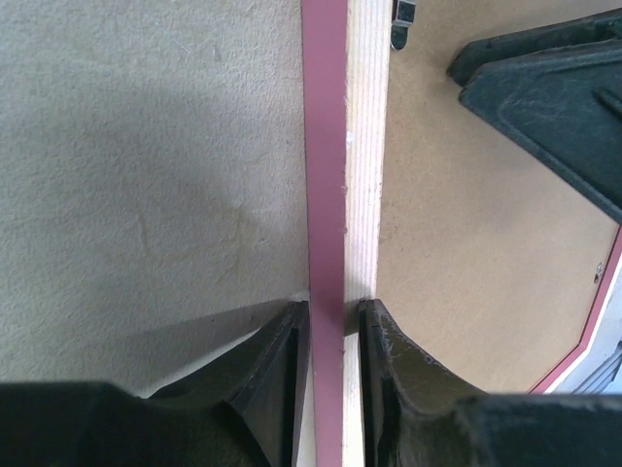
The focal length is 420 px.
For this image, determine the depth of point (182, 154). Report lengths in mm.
About 111 mm.
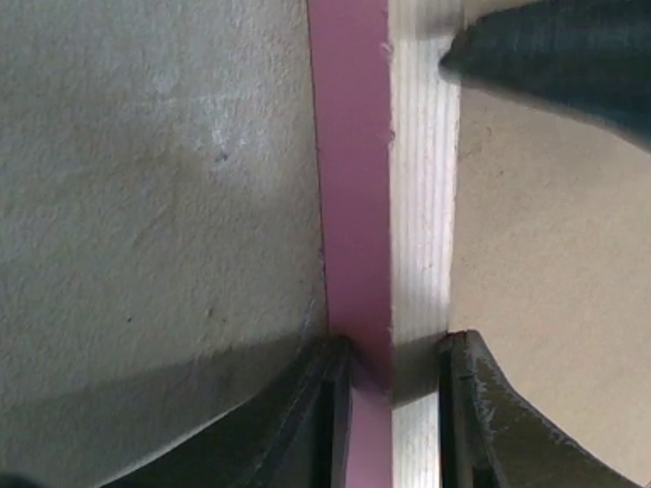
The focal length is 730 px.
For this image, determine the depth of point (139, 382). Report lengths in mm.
About 130 mm.
